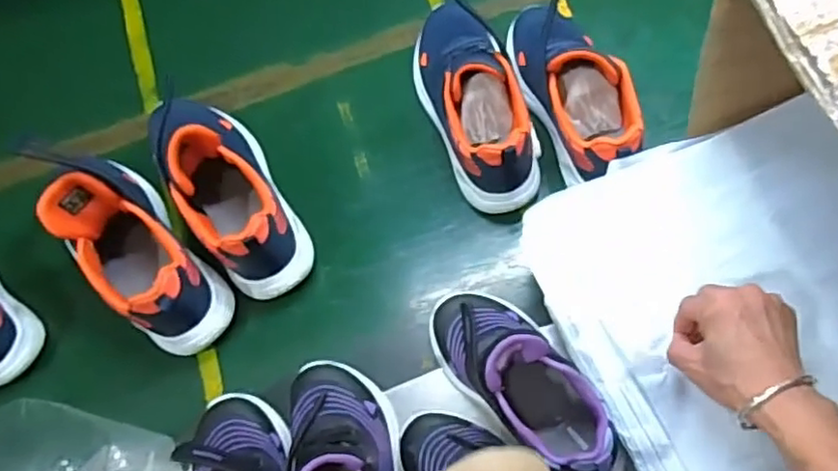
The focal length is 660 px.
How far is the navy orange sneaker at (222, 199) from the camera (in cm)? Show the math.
Edges: (170, 97), (281, 296)
Real size across the view ≈ 21.9 cm
Size in the image = √((281 − 170)² + (296 − 97)²) = 228 px
Depth = focal length × real size / size in the image = 660 × 21.9 / 228 = 63.4 cm
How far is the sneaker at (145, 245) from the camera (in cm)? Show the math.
Edges: (58, 158), (209, 347)
Real size across the view ≈ 22.5 cm
Size in the image = √((209 − 58)² + (347 − 158)²) = 242 px
Depth = focal length × real size / size in the image = 660 × 22.5 / 242 = 61.4 cm
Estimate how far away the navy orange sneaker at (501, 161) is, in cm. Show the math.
Edges: (433, 9), (522, 207)
Real size across the view ≈ 21.7 cm
Size in the image = √((522 − 433)² + (207 − 9)²) = 217 px
Depth = focal length × real size / size in the image = 660 × 21.7 / 217 = 66.0 cm
